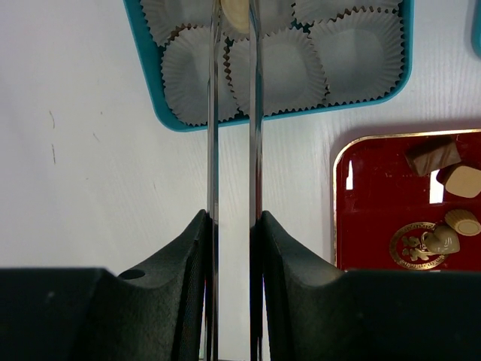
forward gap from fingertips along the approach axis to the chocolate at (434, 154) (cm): 8.5
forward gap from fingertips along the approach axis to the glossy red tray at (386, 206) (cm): 7.7
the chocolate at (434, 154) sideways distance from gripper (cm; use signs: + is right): 16.0
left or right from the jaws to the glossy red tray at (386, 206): right
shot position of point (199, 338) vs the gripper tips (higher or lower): lower
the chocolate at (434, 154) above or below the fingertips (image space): above
